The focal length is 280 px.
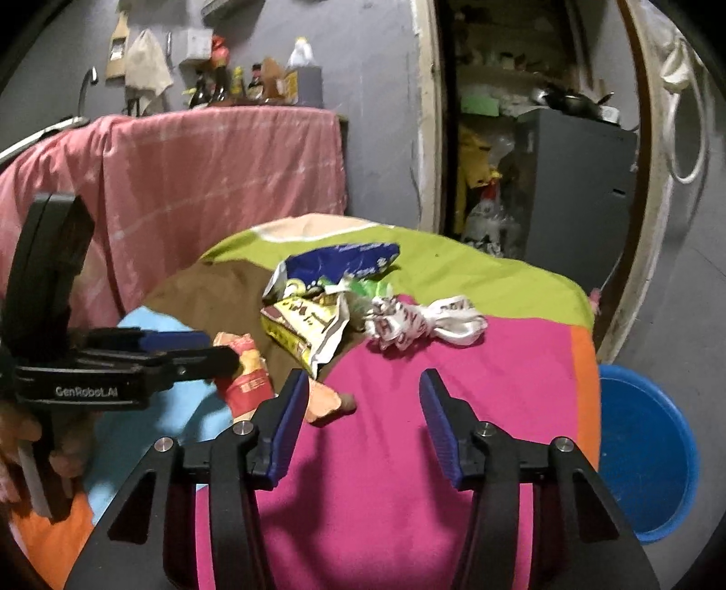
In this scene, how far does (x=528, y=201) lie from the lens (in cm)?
93.3

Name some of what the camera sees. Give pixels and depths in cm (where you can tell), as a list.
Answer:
- dark cabinet (581,182): 73.0 cm
- orange scrap (325,402): 14.8 cm
- blue basin (645,454)

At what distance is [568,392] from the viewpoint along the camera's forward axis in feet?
0.472

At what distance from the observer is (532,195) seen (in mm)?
877

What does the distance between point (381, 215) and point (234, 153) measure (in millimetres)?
493

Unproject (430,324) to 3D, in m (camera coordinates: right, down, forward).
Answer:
(0.050, 0.016, 0.195)

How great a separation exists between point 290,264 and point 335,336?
99 millimetres

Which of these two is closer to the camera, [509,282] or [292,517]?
[292,517]

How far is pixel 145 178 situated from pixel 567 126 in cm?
120.4

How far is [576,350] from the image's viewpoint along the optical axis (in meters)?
0.172

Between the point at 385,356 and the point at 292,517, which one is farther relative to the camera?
the point at 385,356

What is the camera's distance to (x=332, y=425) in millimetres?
147

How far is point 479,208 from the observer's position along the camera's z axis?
1439 mm

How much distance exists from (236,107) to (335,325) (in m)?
0.420

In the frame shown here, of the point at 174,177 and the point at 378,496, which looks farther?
the point at 174,177

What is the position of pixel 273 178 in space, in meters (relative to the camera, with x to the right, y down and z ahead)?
(-0.162, -0.232, 0.469)

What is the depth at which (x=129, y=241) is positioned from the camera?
251 millimetres

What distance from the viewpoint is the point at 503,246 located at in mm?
1408
